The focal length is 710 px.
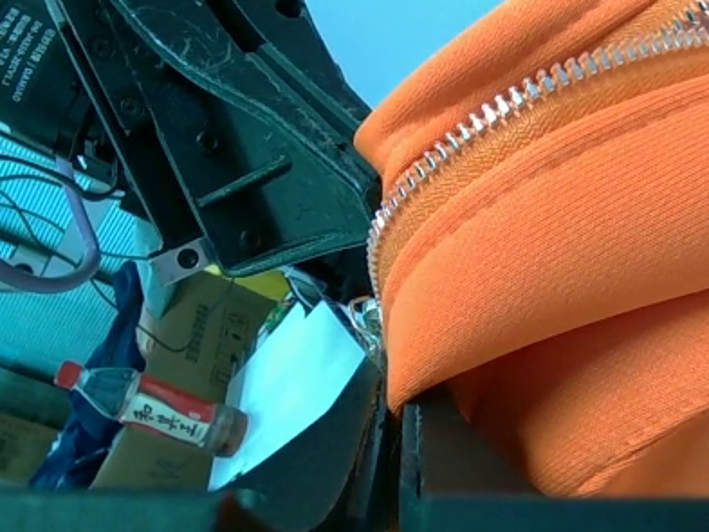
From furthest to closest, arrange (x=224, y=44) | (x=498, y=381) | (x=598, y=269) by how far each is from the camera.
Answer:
1. (x=224, y=44)
2. (x=498, y=381)
3. (x=598, y=269)

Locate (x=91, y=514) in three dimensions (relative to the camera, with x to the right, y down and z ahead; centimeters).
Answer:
(-1.2, 1.2, 3.4)

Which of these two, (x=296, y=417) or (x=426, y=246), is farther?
(x=296, y=417)

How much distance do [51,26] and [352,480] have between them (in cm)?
25.1

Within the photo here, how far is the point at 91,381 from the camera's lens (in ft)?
2.858

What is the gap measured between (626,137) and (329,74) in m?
0.092

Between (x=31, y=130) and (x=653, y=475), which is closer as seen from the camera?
(x=653, y=475)

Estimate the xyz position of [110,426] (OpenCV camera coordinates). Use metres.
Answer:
(-0.358, 0.239, 1.084)

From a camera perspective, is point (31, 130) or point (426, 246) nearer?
point (426, 246)

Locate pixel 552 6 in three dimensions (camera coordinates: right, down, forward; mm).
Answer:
(35, -46, 123)

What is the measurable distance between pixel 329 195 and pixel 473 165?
59mm

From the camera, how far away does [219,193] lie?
208 millimetres

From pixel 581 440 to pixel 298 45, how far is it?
0.127 meters

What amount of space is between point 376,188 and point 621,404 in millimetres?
68

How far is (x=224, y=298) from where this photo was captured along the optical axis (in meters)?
1.162

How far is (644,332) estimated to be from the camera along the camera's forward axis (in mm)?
116

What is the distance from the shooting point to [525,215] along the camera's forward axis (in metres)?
0.108

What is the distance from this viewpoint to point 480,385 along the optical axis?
12.6 cm

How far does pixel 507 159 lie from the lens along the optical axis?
11.2 cm

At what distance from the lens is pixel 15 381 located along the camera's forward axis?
3575 millimetres

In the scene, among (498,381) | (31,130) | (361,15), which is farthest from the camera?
(361,15)

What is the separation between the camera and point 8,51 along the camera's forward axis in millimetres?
271

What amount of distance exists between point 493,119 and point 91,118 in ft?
0.699
